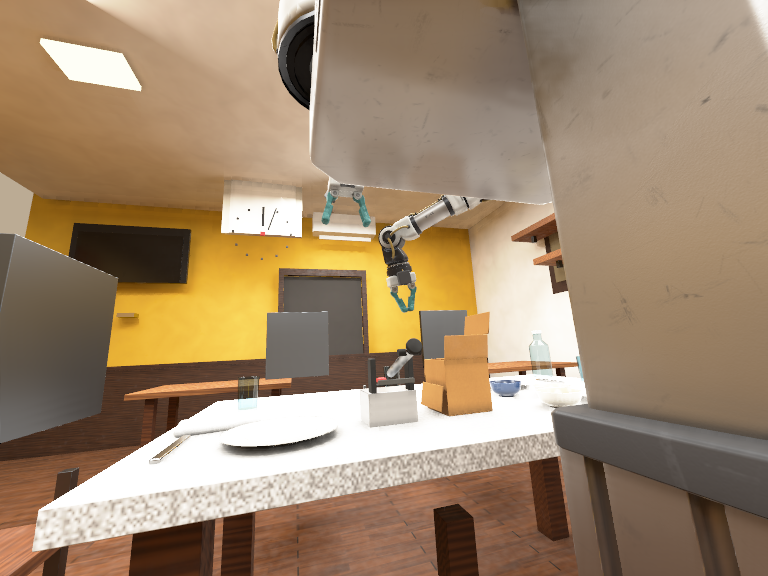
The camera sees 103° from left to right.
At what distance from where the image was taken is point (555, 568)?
128.0 cm

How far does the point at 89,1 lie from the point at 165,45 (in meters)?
0.37

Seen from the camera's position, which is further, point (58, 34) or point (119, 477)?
point (58, 34)

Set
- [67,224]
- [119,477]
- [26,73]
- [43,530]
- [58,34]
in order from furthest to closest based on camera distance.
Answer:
1. [67,224]
2. [26,73]
3. [58,34]
4. [119,477]
5. [43,530]

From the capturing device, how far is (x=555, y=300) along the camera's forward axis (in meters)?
3.68

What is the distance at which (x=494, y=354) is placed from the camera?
188.57 inches

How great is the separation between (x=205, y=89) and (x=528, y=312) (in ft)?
13.84

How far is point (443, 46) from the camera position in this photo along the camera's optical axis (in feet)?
0.76

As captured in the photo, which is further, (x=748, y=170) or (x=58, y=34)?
(x=58, y=34)

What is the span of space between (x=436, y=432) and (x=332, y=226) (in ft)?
13.70

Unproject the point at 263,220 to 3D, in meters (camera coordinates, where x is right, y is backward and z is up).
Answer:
(-1.436, -3.622, 0.805)

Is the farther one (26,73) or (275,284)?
(275,284)

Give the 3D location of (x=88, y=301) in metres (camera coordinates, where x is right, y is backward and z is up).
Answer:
(-0.892, -0.918, -0.041)

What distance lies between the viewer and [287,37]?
11.71 inches

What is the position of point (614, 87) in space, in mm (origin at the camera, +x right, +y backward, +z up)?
(97, -128, 84)

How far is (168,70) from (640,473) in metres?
3.17

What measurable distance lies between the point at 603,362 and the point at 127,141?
4.06m

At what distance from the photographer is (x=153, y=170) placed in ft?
11.12

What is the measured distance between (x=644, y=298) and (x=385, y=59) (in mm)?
241

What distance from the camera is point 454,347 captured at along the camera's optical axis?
0.86 meters

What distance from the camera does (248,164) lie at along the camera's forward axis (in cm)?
336.7

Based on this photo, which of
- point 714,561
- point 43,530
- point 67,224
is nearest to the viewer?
point 714,561

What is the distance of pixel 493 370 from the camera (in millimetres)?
2757
